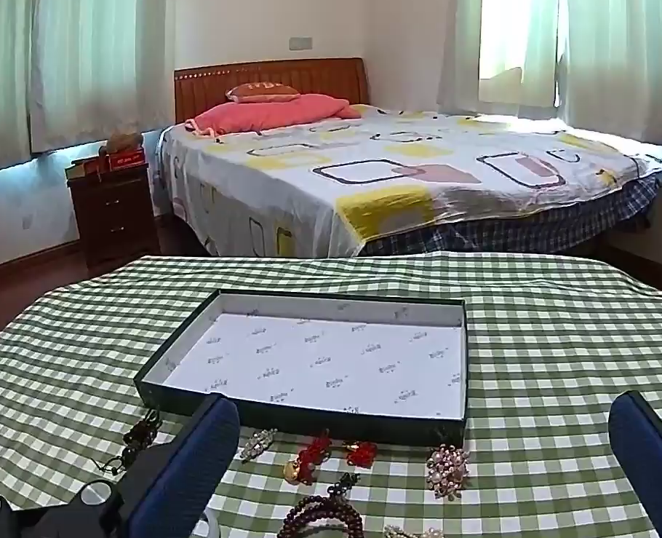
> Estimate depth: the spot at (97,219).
216.1 cm
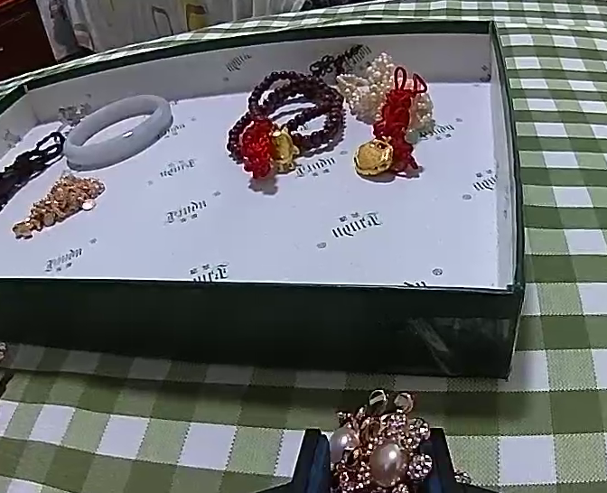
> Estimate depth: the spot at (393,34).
29.2 cm
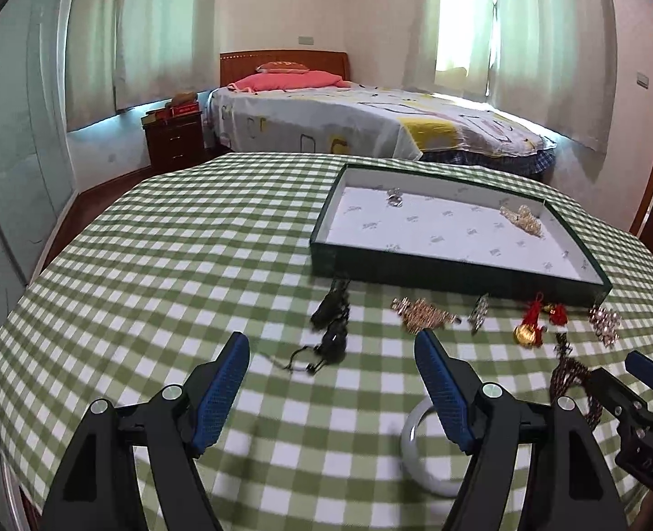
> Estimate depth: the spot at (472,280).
21.6 cm
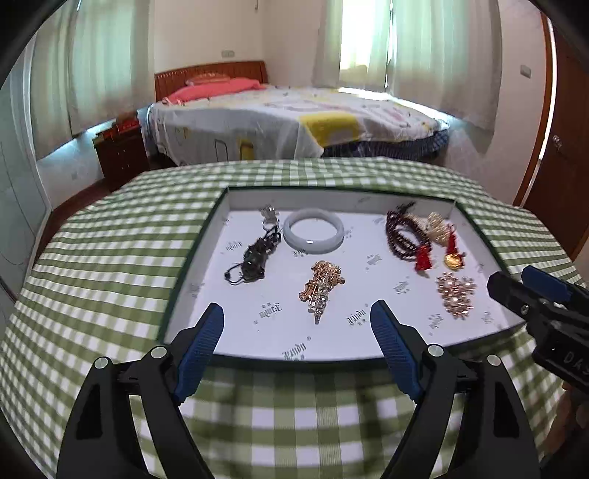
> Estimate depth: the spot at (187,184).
35.5 cm
